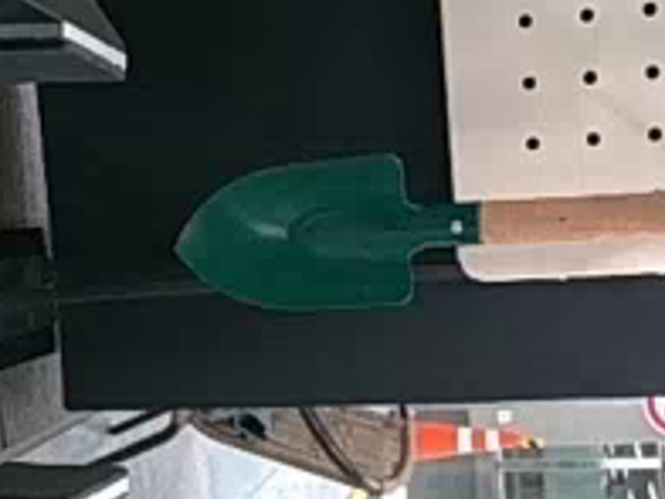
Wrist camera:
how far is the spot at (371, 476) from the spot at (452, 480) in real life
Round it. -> ~3.22 m.
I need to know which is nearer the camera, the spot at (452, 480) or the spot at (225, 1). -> The spot at (225, 1).
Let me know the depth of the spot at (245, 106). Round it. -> ~0.46 m.
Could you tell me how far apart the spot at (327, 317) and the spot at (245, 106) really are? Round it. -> ~0.14 m.
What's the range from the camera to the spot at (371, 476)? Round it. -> ~1.49 m.
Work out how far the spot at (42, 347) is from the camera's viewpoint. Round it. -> ~0.52 m.
